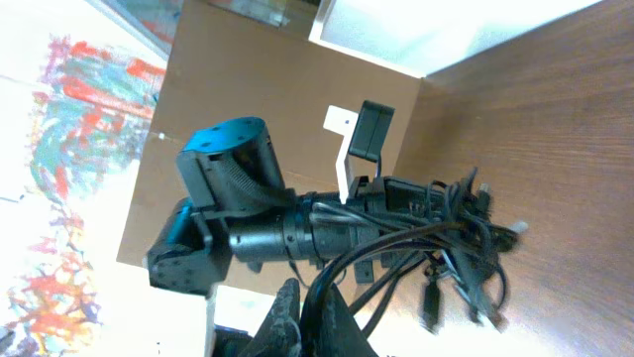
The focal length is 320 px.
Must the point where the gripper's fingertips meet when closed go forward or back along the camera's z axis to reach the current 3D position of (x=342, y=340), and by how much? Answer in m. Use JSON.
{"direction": "back", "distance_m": 0.035}

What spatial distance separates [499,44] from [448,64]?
20.4cm

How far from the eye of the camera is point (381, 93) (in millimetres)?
1054

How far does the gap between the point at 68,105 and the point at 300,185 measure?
1.576 metres

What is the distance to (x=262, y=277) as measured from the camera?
3.478ft

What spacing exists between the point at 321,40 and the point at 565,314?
0.906 metres

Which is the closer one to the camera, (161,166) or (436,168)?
(436,168)

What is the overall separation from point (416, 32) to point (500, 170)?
0.400 m

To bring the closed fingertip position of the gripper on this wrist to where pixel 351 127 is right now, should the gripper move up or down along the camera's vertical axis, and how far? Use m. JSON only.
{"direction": "up", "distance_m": 0.074}

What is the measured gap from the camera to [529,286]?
46.3cm

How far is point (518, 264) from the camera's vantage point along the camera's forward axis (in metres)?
0.491

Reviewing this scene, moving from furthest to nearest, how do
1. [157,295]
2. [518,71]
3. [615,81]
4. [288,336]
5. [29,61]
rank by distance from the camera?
[29,61], [518,71], [615,81], [157,295], [288,336]

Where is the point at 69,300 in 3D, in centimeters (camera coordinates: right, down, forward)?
(-147.5, 74.4, 192.1)

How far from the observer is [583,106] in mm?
462

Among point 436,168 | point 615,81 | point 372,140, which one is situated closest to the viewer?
point 372,140

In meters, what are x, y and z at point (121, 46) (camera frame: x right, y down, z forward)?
(-1.074, -0.732, 1.775)

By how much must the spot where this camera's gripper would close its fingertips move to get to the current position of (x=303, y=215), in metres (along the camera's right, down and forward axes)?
(-0.009, -0.003, 0.174)

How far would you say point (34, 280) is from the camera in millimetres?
1880

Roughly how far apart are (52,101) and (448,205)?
2.224 metres

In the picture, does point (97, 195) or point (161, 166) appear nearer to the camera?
point (161, 166)

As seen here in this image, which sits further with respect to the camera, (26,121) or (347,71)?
(26,121)

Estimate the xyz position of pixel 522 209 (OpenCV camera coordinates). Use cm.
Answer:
(33.6, 5.2, 51.4)

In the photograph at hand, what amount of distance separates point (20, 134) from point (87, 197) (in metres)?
0.484

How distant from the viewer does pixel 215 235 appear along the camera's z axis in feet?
0.906

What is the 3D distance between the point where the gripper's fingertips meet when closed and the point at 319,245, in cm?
16.9

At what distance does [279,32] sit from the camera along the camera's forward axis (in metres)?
1.006

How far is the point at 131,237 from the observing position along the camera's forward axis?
1.016 m
